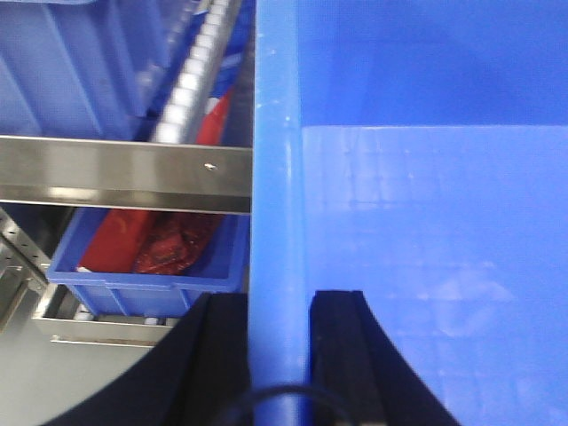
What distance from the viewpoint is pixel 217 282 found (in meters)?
0.846

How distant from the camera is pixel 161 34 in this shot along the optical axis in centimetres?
50.2

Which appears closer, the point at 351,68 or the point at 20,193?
the point at 351,68

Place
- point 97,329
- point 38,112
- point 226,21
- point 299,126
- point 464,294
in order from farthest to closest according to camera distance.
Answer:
point 97,329, point 226,21, point 38,112, point 464,294, point 299,126

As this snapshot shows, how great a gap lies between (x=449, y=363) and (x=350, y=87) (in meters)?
0.182

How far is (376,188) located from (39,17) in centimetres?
28.8

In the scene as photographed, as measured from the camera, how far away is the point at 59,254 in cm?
84.3

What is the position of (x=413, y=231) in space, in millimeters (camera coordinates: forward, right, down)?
(292, 92, 25)

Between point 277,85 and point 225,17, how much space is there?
59.5 cm

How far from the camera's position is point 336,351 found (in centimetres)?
8.5

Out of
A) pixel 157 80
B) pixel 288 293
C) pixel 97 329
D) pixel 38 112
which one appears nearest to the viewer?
pixel 288 293

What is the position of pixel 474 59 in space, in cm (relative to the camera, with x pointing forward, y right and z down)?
(27.5, 12.4, -8.4)

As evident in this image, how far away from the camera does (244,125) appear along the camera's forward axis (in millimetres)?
514

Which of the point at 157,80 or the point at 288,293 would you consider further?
the point at 157,80

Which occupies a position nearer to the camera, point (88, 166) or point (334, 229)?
point (334, 229)

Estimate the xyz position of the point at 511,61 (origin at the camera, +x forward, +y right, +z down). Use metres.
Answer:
(0.275, 0.147, -0.082)

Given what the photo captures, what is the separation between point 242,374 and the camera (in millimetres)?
83

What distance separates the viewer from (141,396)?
0.070 metres

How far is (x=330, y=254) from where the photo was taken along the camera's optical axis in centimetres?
28.5

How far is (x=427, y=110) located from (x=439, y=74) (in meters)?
0.031

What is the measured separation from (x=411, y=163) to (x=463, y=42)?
3.38 inches

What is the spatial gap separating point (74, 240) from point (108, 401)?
0.894 meters

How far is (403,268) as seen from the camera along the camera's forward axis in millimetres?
280
